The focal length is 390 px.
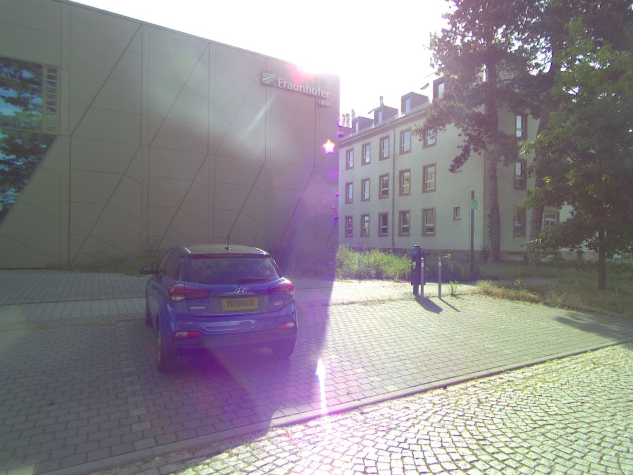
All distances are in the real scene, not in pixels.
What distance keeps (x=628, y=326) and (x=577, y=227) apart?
4394 mm

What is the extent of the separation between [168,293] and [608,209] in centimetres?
1168

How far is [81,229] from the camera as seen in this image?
15.8 m

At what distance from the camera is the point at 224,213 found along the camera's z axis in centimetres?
1843

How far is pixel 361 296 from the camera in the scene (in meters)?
10.1

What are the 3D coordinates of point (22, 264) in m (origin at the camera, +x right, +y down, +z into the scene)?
(-10.80, 0.96, 14.94)

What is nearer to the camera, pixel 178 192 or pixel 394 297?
pixel 394 297

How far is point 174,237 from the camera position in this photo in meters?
17.4

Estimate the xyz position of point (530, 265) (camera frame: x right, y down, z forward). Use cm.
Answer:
(1047, 133, 1873)

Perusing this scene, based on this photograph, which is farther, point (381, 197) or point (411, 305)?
point (381, 197)

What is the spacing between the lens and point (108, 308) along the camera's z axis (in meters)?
8.00

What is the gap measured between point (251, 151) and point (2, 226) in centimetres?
999

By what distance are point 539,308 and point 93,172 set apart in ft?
53.1

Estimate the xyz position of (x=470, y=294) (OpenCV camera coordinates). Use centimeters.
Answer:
(439, 157, 1102)

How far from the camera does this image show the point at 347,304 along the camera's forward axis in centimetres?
906

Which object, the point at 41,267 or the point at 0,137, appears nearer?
the point at 41,267

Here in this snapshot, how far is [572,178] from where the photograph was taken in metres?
10.9

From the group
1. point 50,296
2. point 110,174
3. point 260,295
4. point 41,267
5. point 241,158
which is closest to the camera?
point 260,295

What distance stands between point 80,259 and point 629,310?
17.8 meters

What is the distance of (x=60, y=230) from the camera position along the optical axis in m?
15.4

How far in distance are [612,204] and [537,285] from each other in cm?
290

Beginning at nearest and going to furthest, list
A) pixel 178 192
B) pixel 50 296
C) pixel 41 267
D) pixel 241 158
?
pixel 50 296
pixel 41 267
pixel 178 192
pixel 241 158

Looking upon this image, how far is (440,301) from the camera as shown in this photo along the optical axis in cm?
991
